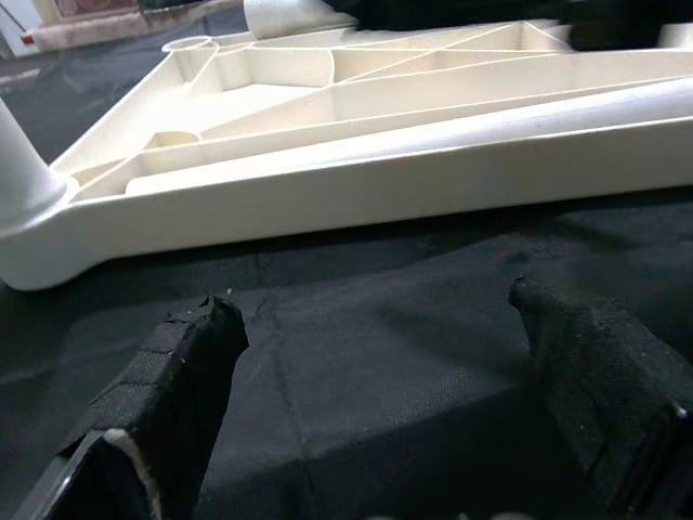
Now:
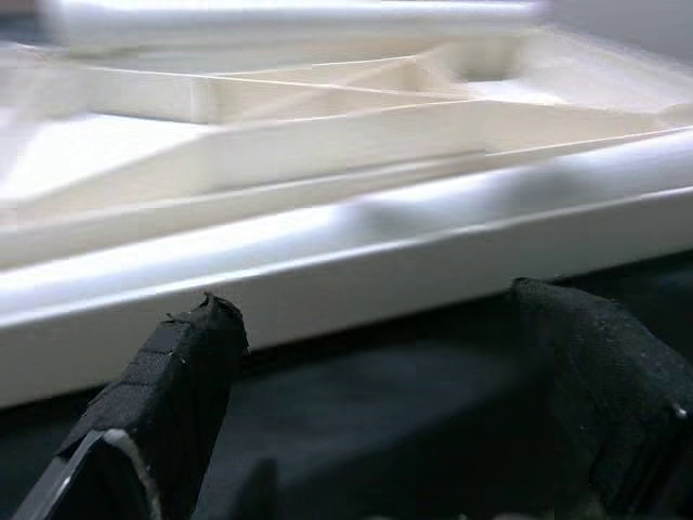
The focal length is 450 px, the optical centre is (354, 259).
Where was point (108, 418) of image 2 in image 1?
on the gripper
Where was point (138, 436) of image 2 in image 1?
on the gripper
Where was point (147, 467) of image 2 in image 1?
on the gripper
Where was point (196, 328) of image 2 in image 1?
on the gripper
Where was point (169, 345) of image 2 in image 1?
on the gripper
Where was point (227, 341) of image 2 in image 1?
on the gripper
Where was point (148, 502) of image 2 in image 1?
on the gripper
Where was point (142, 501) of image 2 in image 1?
on the gripper
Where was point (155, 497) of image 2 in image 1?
on the gripper
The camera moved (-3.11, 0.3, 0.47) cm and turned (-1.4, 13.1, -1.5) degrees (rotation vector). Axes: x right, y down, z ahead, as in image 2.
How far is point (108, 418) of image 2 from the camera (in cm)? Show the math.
Match in image 1: it moves with the camera, so can't triangulate
Depth: about 6.1 cm
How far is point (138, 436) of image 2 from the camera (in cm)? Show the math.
Match in image 1: it moves with the camera, so can't triangulate
Depth: about 6.1 cm
